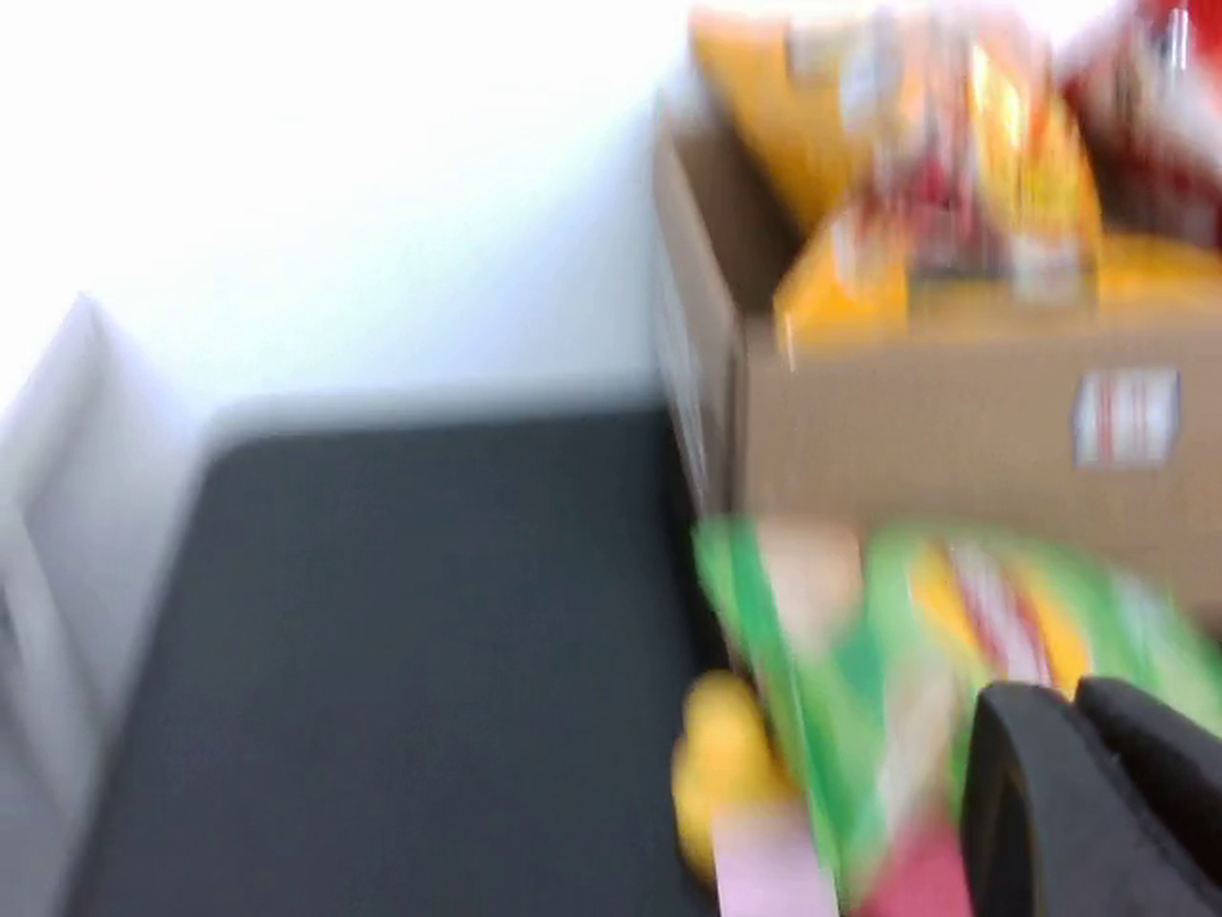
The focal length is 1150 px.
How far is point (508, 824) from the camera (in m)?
0.434
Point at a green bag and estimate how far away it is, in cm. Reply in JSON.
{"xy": [871, 640], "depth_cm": 37.2}
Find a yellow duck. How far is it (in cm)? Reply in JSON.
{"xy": [722, 765], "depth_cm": 41.3}
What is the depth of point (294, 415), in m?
0.661
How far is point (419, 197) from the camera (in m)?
0.595
